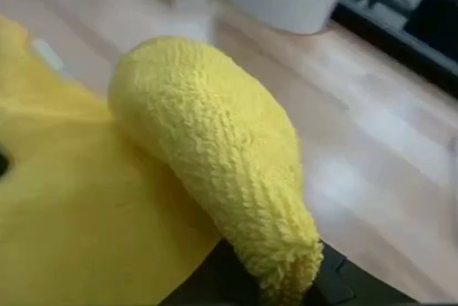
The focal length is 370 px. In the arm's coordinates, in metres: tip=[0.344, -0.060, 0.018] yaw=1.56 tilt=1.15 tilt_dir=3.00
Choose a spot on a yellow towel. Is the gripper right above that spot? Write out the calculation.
Yellow towel: pixel (277, 260)
Where the gripper would land: (274, 228)
Gap right in the picture: about -0.011 m
Gap up in the picture: about -0.026 m
Picture right, in the arm's axes = (cos(yaw), sin(yaw)) = (cos(1.56), sin(1.56)) = (0.011, 1.000)
Picture up, in the arm's axes = (-sin(yaw), cos(yaw)) = (-1.000, 0.011)
Move = gap right * picture right + gap up * picture up = -0.011 * (0.011, 1.000) + (-0.026) * (-1.000, 0.011) = (0.026, -0.011) m
Goal = tip + move = (0.344, -0.060) + (0.026, -0.011) = (0.370, -0.071) m
Length of the move = sqrt(0.026^2 + (-0.011)^2) = 0.028 m
Lined up (within 0.02 m)? 0.028 >= 0.02, so no
